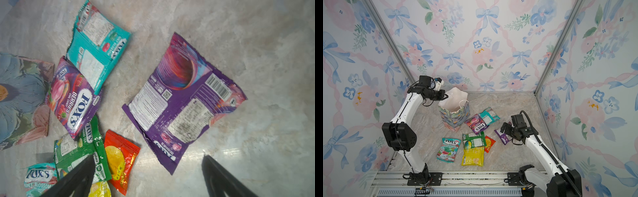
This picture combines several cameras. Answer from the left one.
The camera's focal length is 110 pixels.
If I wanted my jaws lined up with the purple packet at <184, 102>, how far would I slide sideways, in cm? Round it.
5 centimeters right to line up with the purple packet at <184, 102>.
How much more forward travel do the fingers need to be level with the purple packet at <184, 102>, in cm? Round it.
About 7 centimeters along the axis.
